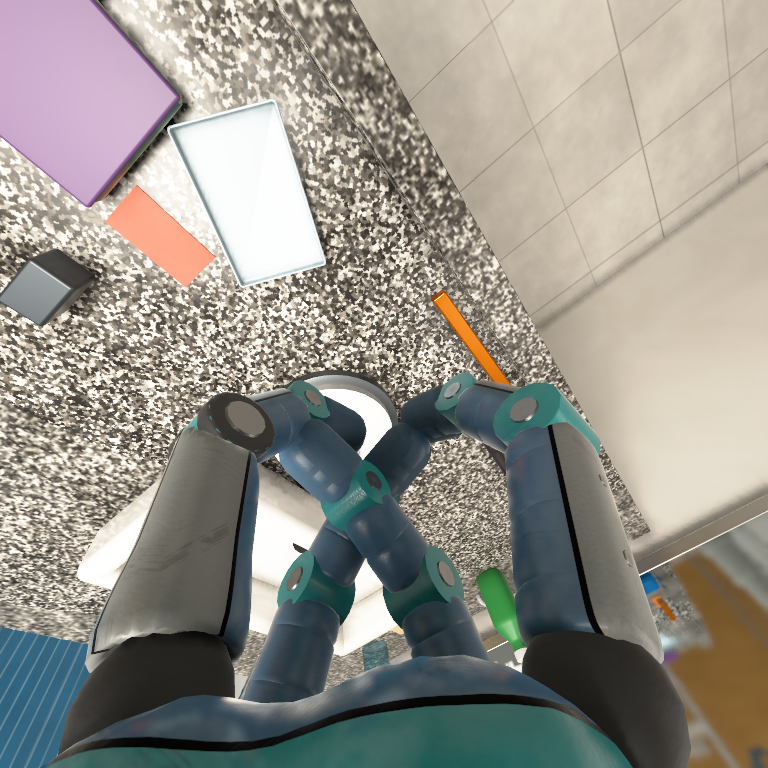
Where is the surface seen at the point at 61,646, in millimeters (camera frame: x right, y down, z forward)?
(-1585, 1290, 1736)

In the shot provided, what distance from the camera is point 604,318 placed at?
1.354 m

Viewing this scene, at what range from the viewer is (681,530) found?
2.743ft

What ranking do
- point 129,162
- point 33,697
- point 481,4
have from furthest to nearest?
1. point 33,697
2. point 481,4
3. point 129,162

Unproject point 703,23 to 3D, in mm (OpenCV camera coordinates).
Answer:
(955, -1078, 1056)

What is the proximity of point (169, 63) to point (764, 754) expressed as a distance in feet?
4.017

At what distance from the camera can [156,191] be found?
34.5 cm

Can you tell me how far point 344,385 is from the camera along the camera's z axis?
1.578ft

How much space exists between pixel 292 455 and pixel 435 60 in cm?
130.8

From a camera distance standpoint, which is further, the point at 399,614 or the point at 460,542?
the point at 460,542

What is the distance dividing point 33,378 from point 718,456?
1344 mm

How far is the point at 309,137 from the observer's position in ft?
1.125

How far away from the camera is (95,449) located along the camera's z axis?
49.0 centimetres

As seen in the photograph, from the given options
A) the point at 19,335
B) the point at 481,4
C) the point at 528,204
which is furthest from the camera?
the point at 528,204

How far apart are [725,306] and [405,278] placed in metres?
1.228

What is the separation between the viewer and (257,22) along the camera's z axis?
29.5 cm

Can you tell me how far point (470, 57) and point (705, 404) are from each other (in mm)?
1170

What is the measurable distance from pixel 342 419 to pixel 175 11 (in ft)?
1.280

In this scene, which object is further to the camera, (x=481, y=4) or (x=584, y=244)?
(x=584, y=244)

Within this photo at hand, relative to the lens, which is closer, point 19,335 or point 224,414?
point 224,414

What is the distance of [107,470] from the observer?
51.3 cm

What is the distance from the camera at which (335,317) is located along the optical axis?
0.447 m

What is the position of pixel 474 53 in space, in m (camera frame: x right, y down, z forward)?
(0.256, -0.936, 1.000)
